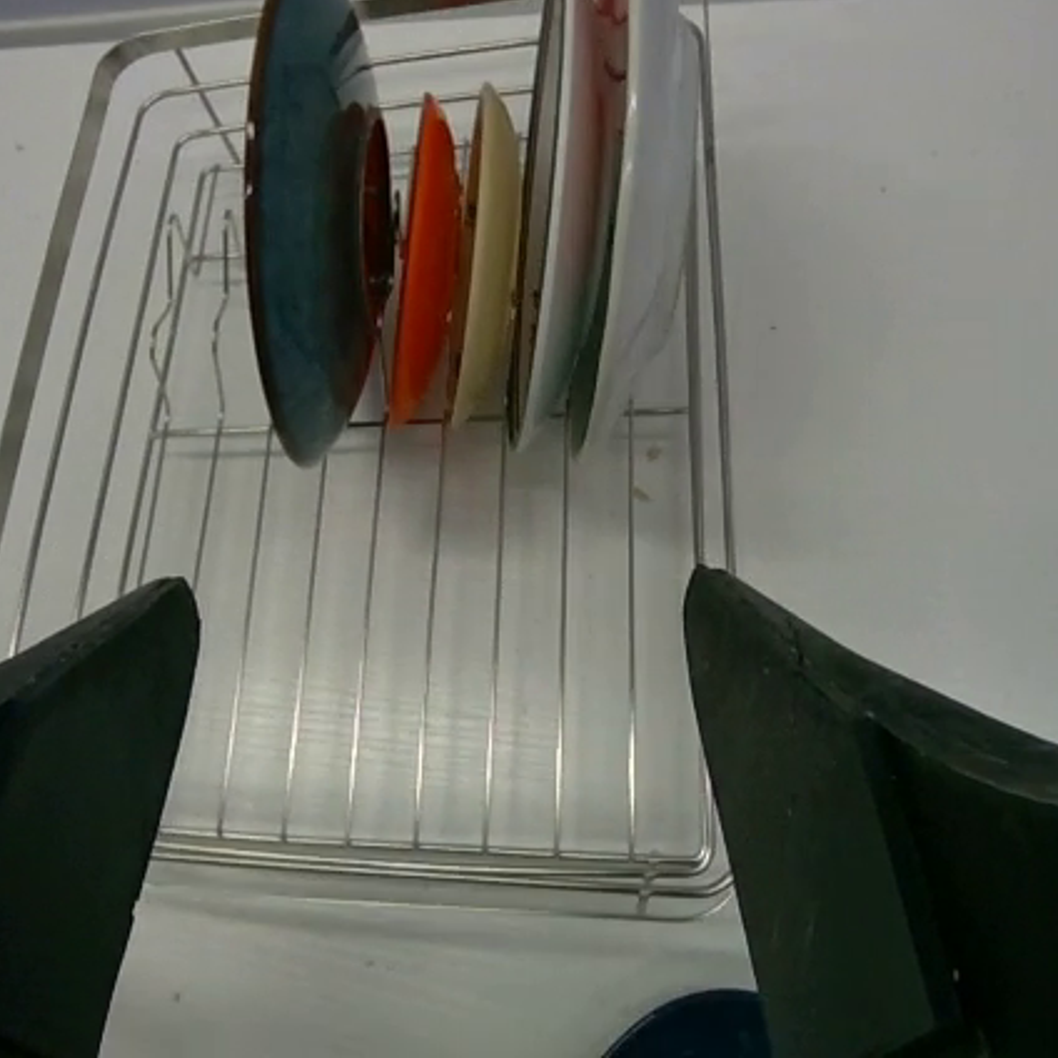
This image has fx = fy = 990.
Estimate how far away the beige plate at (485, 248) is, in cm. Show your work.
True size ≈ 12.9 cm
Opposite edges: (475, 417), (502, 99)
Apparent size = √((502 - 475)² + (417 - 99)²) = 319 px
Distance = focal length · true size / apparent size = 990 · 12.9 / 319 = 40.0 cm
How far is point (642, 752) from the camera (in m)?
0.419
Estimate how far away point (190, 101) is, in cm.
63.3
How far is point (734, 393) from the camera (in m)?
0.472
